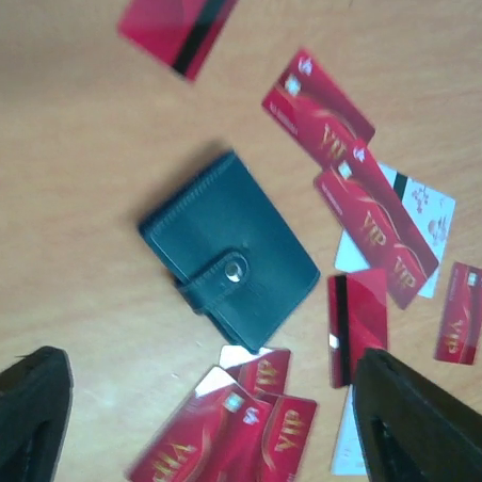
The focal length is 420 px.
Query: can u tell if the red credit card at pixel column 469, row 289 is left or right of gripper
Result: right
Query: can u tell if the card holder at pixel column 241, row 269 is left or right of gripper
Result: right
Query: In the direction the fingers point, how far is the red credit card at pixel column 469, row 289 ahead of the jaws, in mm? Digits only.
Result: 233
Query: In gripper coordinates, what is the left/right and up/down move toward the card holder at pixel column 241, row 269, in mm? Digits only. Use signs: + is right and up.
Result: (17, -62)
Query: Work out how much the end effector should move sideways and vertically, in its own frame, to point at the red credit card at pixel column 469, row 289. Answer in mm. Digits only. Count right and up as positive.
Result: (224, -138)
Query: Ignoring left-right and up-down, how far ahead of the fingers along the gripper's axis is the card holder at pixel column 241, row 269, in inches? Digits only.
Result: 5.6
